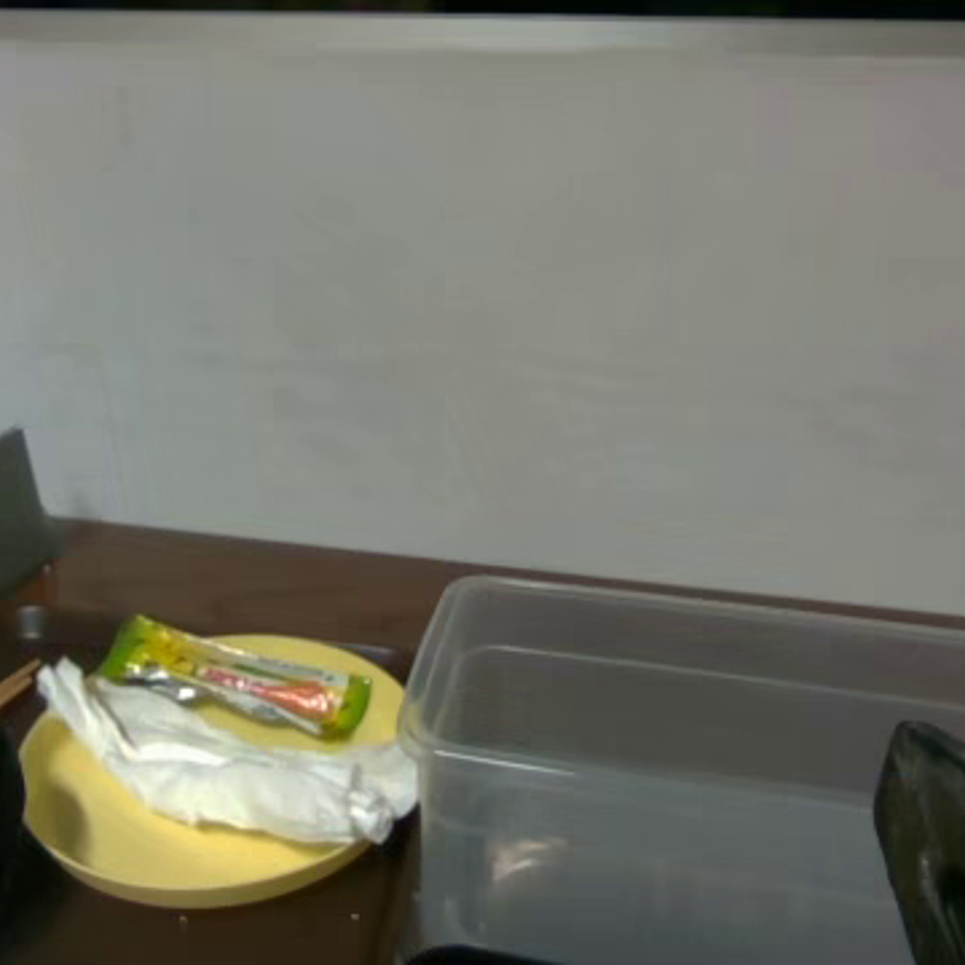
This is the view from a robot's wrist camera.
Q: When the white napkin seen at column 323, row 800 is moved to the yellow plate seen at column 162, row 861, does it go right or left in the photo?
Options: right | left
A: left
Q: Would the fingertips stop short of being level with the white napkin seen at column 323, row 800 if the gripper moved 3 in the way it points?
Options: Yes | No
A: Yes
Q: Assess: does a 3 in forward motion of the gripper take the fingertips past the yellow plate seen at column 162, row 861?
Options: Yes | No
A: No
